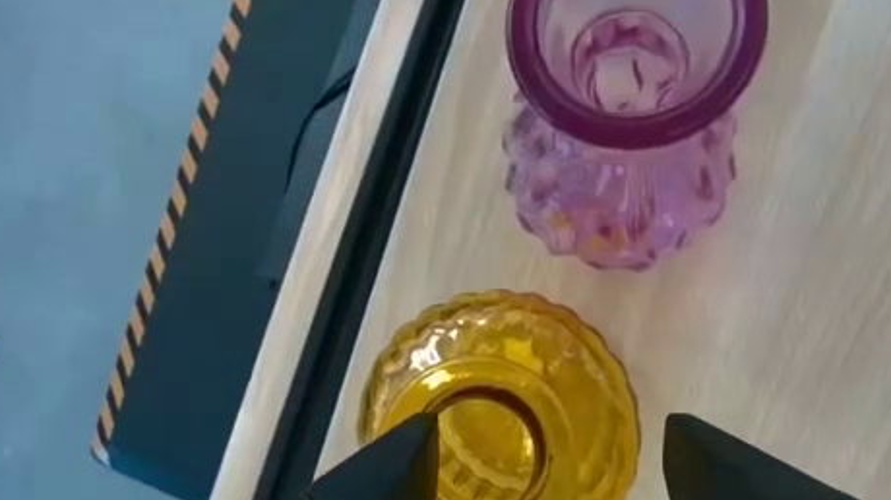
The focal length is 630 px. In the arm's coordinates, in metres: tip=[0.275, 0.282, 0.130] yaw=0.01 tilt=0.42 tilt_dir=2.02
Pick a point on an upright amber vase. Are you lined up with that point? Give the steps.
Upright amber vase: pixel (500, 429)
Going straight down, the gripper lands at: (565, 437)
Offset right in the image ≈ -0.012 m
Offset up in the image ≈ 0.001 m
Image right, in the arm's axes = (cos(yaw), sin(yaw)) = (cos(0.01), sin(0.01)) = (1.000, 0.010)
Image up, in the arm's axes = (-sin(yaw), cos(yaw)) = (-0.010, 1.000)
Move = offset right × image right + offset up × image up = -0.012 × (1.000, 0.010) + 0.001 × (-0.010, 1.000) = (-0.012, 0.001) m
New position = tip + move = (0.275, 0.282) + (-0.012, 0.001) = (0.263, 0.283) m
Distance to move = √((-0.012)² + 0.001²) = 0.012 m
Lined up (within 0.02 m)? 0.012 < 0.02, so yes
